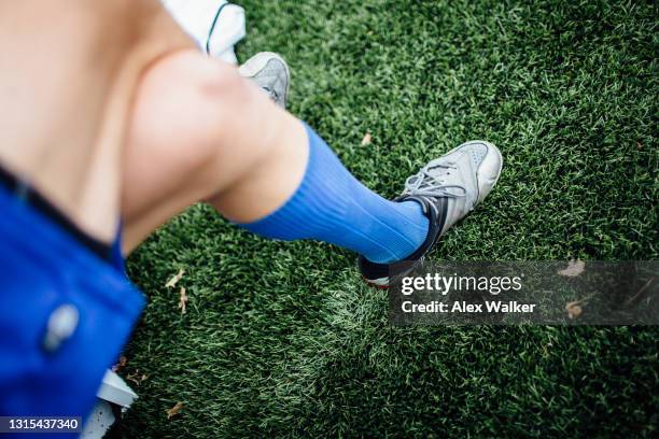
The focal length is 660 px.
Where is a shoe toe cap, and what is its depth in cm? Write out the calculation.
Location: (484, 165)
Endpoints: (479, 140), (489, 193)
Apparent size = sqrt((489 - 479)^2 + (193 - 140)^2) = 54 px
Actual size ≈ 8.2 cm
Depth = focal length * actual size / apparent size = 660 * 8.2 / 54 = 100.2 cm
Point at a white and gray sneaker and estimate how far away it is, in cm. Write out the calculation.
Location: (442, 200)
Endpoints: (372, 284), (490, 143)
Apparent size = sqrt((490 - 372)^2 + (284 - 143)^2) = 184 px
Actual size ≈ 27.6 cm
Depth = focal length * actual size / apparent size = 660 * 27.6 / 184 = 99.0 cm
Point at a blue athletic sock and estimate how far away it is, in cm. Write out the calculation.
Location: (344, 212)
Endpoints: (292, 195), (423, 238)
Apparent size = sqrt((423 - 292)^2 + (238 - 195)^2) = 138 px
Actual size ≈ 16.3 cm
Depth = focal length * actual size / apparent size = 660 * 16.3 / 138 = 78.0 cm
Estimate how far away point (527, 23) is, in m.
1.05
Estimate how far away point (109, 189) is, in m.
0.58
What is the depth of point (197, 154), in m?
0.63
